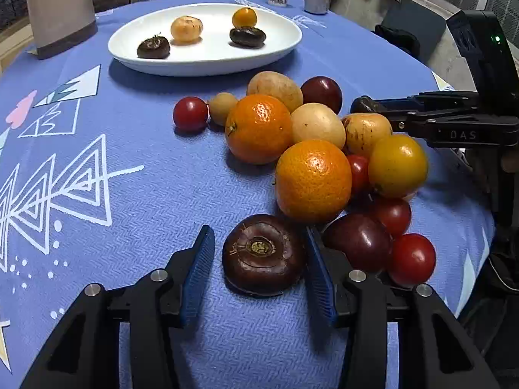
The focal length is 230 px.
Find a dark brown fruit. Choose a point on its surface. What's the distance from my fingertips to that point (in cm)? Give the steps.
Where the fingertips would meet: at (259, 233), depth ≈ 13.1 cm
Dark brown fruit: at (264, 250), depth ≈ 10.7 cm
Ahead = object depth - fingertip depth = 10.7 - 13.1 = -2.4 cm
Right of the fingertips ≈ 0.2 cm
Down from the fingertips ≈ 0.2 cm
Straight-line distance = √(ahead² + right² + down²) = √((-2.4)² + 0.2² + 0.2²) = 2.4 cm
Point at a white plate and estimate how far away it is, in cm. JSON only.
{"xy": [188, 61], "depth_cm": 18.2}
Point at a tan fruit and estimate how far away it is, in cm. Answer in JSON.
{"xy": [315, 121], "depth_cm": 14.8}
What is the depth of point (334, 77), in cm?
27.0
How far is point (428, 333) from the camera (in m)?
0.043
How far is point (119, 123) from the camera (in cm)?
17.6
